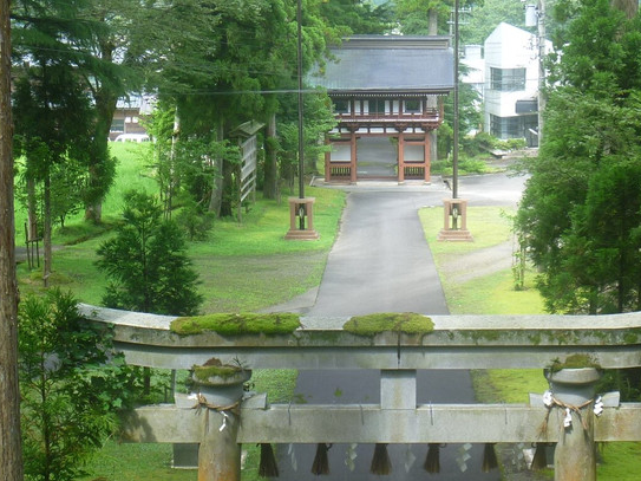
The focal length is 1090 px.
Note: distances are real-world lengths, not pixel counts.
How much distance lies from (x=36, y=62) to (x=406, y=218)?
18064mm

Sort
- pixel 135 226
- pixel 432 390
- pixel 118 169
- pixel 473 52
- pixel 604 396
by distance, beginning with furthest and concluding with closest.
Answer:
1. pixel 473 52
2. pixel 118 169
3. pixel 432 390
4. pixel 135 226
5. pixel 604 396

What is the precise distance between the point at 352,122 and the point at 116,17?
17.0 meters

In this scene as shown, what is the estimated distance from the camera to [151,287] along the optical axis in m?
13.0

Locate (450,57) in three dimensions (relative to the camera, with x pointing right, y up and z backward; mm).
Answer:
(5215, 7320, -43693)

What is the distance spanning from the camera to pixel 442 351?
6801 mm

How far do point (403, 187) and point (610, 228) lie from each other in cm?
2859

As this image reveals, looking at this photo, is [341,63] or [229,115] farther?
[341,63]

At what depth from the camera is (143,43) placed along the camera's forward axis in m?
27.4

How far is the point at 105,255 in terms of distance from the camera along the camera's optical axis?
43.5 feet

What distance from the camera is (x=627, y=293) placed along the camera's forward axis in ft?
46.1

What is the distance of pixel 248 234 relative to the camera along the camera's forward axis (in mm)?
31660

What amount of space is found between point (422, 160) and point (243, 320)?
41.4 m

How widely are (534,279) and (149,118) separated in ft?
45.2

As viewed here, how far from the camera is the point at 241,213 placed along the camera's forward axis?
111 ft

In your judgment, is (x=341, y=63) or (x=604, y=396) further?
(x=341, y=63)

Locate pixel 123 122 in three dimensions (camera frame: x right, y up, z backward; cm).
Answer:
(-1184, 710, -6777)

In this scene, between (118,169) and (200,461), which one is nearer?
(200,461)

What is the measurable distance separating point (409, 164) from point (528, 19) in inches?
1040

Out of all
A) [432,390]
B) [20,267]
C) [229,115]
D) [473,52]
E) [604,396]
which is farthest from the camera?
[473,52]

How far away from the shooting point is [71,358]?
7.99m

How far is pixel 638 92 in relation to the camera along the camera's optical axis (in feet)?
51.3

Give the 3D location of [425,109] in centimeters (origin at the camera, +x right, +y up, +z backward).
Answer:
(416, 517, -4307)
